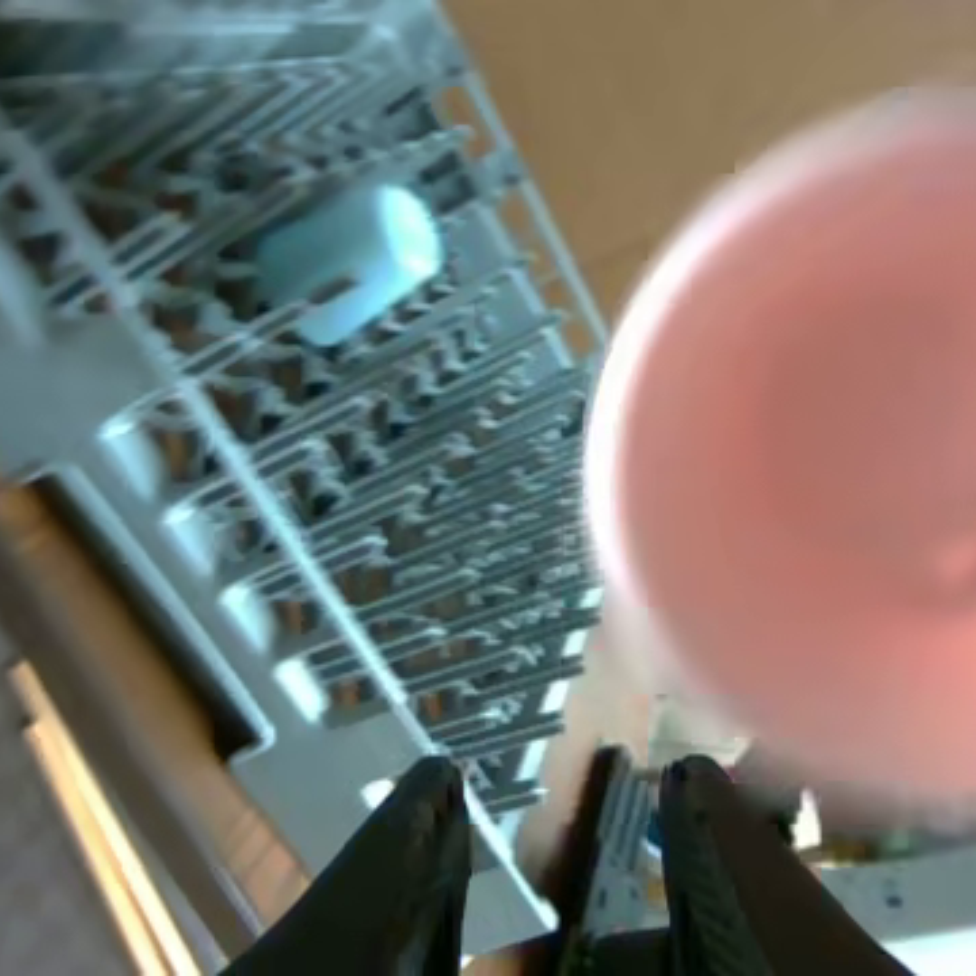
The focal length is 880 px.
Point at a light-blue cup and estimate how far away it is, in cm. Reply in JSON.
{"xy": [348, 258], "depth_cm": 48.4}
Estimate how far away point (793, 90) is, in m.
0.791
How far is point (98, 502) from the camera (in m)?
0.345
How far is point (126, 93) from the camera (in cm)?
46.5
